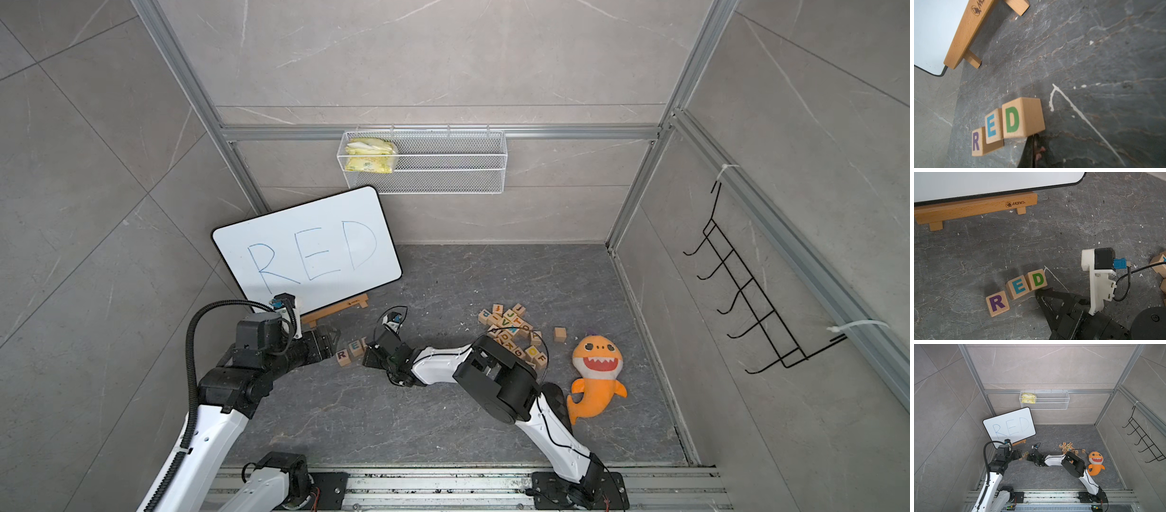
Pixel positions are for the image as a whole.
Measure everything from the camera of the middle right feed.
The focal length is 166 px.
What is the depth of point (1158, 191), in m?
0.56
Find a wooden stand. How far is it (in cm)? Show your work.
Pixel: (973, 207)
Edge pixels: (916, 220), (1037, 203)
Span in pixels = √((1037 - 916)² + (220 - 203)²) = 122 px
True span ≈ 18.8 cm
Depth = focal length × true span / span in pixels = 166 × 18.8 / 122 = 25.6 cm
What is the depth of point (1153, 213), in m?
0.51
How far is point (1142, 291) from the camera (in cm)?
39.9
